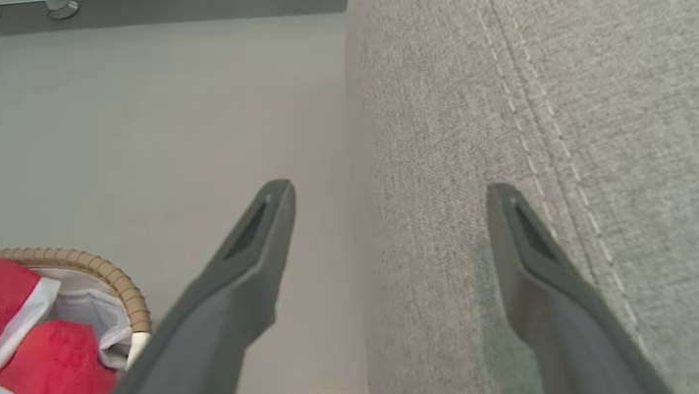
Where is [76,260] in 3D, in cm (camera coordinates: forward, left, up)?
(29.7, 16.4, -3.8)

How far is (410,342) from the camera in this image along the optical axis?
144 millimetres

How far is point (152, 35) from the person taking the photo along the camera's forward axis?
611 millimetres

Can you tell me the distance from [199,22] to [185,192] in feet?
0.85

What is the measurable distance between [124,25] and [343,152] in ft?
1.17

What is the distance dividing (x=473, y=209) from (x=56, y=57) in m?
0.64

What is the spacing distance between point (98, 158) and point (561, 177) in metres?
0.52

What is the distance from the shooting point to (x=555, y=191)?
0.11m

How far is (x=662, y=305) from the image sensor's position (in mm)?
91

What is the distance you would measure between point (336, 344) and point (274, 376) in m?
0.06

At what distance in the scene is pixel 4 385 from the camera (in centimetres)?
26.9

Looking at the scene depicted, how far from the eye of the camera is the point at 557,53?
0.12 m

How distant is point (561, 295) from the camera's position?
0.08 metres

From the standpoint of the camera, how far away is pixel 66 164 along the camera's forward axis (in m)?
0.52

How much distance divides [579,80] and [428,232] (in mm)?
59

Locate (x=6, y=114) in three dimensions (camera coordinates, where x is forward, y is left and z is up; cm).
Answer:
(55.3, 39.2, 9.4)

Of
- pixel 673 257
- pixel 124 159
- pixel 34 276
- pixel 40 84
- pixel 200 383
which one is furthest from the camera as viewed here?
pixel 40 84

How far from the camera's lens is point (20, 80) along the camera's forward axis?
0.58 metres

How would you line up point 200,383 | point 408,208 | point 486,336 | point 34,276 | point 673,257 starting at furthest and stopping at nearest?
1. point 34,276
2. point 408,208
3. point 486,336
4. point 673,257
5. point 200,383

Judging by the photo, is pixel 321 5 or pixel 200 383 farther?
pixel 321 5

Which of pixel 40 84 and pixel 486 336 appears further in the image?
pixel 40 84

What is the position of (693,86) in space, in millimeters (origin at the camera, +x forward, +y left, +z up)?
(104, -79, 25)

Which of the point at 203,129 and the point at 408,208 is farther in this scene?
the point at 203,129
